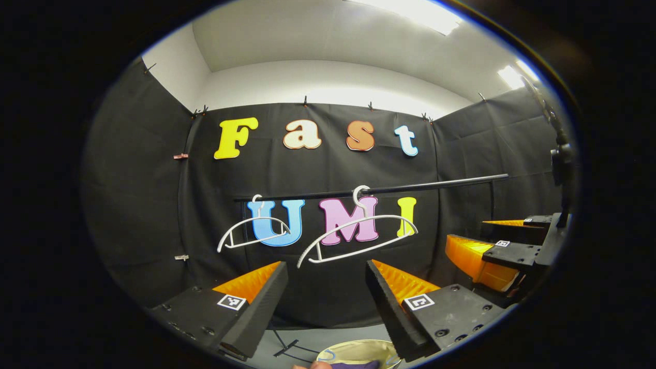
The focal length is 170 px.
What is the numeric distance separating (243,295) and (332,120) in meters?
1.151

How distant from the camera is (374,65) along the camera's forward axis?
1.436 m

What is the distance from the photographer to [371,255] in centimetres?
86.4

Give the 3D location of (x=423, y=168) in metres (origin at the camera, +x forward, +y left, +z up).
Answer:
(1.065, -0.703, 0.132)

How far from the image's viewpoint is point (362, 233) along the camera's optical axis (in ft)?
2.886

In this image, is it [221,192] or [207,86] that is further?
[207,86]

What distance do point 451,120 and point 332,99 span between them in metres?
1.018

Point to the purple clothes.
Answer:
(355, 366)

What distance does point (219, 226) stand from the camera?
2.591 ft

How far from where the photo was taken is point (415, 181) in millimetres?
1028

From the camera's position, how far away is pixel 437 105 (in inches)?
55.53

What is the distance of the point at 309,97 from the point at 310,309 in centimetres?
166.4

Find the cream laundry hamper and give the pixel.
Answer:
(338, 351)

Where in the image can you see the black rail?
(435,184)

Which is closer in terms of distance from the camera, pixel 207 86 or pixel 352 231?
pixel 352 231

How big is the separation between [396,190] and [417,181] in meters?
0.800

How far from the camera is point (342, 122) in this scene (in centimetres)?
106.6

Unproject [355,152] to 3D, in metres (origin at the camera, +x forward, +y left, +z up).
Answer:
(1.024, -0.172, 0.228)

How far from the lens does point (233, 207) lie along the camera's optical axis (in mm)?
836

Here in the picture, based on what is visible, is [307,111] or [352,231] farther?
[307,111]
